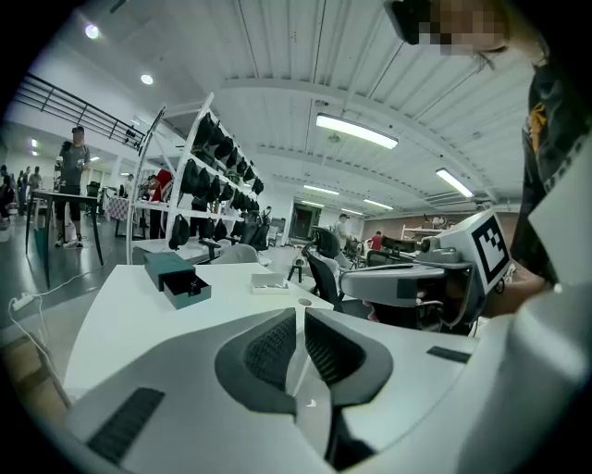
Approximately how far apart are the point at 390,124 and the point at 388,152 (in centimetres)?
82.1

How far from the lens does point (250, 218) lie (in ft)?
4.83

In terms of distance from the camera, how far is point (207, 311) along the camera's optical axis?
0.36 metres

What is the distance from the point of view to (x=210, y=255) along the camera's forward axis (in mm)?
1304

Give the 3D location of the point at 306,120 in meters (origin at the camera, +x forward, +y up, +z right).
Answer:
(2.031, 2.096, 0.143)

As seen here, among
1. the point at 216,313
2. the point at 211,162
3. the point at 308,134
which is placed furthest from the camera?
the point at 308,134

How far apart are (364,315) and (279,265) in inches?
107.34

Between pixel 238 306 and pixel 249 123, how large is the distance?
3.28 metres

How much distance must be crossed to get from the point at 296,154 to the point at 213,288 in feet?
11.78

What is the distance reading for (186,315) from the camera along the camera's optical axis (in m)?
0.31

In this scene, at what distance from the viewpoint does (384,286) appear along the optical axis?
0.12 meters

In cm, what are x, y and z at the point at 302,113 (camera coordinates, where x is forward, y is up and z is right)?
(186.7, 210.6, 5.8)

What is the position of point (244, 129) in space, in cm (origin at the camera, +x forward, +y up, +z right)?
(248.6, 242.0, -117.5)

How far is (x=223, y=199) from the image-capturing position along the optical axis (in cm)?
142.6

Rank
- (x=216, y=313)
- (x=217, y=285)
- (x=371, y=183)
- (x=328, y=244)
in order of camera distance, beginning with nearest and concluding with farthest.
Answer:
1. (x=216, y=313)
2. (x=217, y=285)
3. (x=328, y=244)
4. (x=371, y=183)

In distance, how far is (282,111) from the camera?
1883mm

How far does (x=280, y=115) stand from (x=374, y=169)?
2553mm

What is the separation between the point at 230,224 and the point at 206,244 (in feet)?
2.56

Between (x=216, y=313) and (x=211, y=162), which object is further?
(x=211, y=162)

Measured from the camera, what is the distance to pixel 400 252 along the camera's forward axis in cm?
111.8

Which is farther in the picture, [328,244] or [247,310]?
[328,244]

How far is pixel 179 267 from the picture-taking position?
438mm
